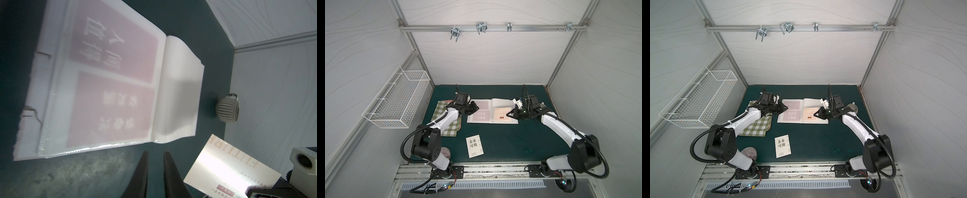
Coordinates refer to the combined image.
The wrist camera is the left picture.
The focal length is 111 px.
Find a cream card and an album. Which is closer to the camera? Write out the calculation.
Cream card: at (228, 169), depth ≈ 20.3 cm
Album: at (111, 77), depth ≈ 18.0 cm
Compare the depths: 18.0 < 20.3
Closer: album
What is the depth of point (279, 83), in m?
0.543
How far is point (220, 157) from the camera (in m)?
0.199
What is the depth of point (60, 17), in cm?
13.5
